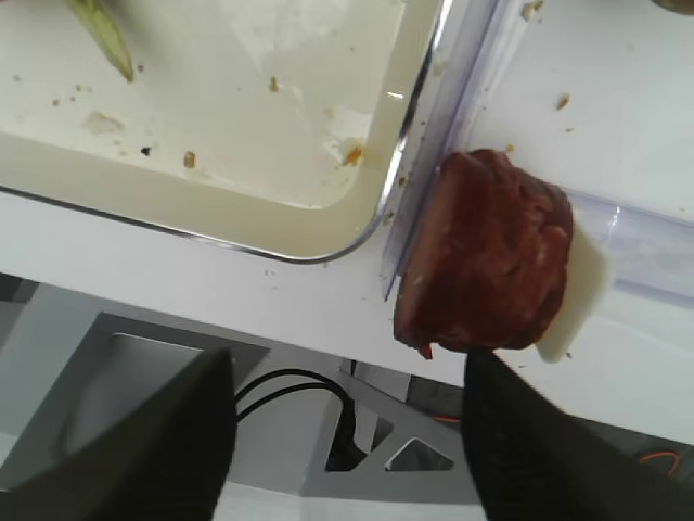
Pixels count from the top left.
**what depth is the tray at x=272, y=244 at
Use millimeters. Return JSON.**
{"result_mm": 193}

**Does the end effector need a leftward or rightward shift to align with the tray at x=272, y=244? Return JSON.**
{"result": "left"}

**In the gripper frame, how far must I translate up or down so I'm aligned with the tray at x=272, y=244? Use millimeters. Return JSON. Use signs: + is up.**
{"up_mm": 3}

